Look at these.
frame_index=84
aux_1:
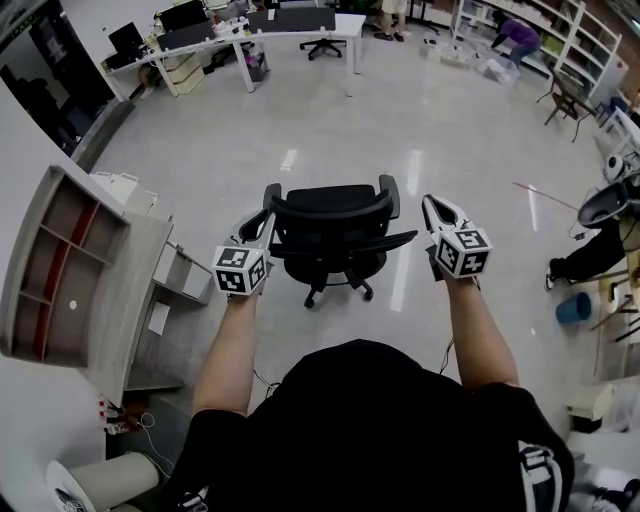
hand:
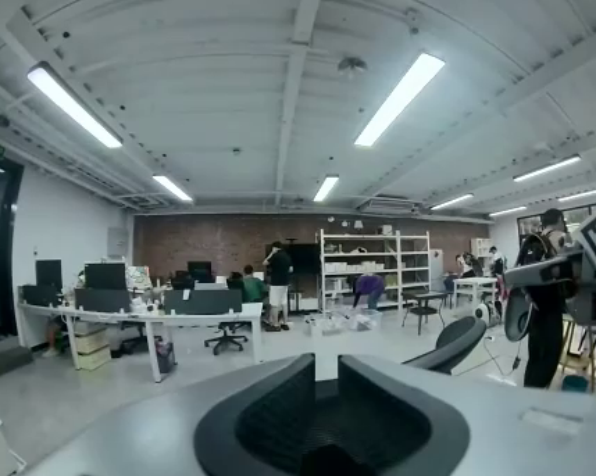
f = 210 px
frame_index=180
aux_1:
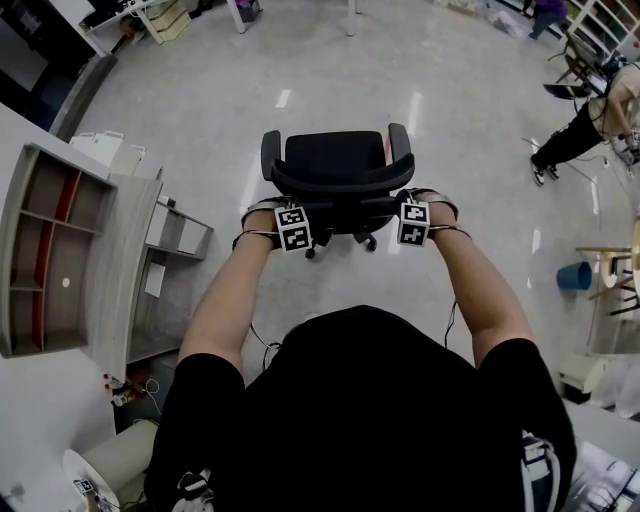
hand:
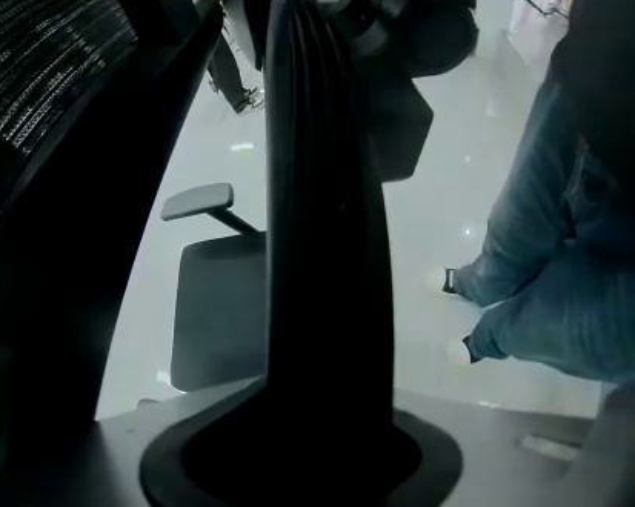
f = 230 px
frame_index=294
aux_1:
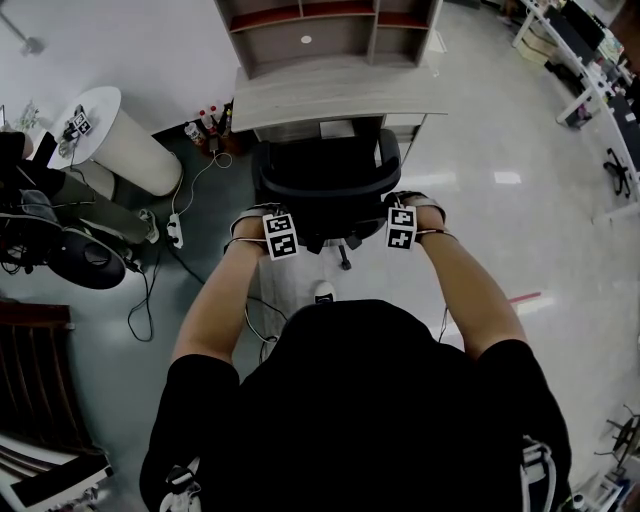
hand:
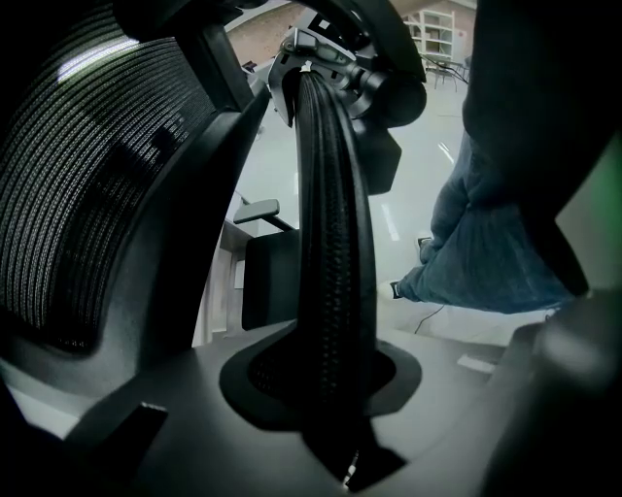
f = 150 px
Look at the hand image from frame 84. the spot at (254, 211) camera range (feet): 16
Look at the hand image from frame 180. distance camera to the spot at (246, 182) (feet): 5
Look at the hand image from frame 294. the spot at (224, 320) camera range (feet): 3
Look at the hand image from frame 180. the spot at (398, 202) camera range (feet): 4
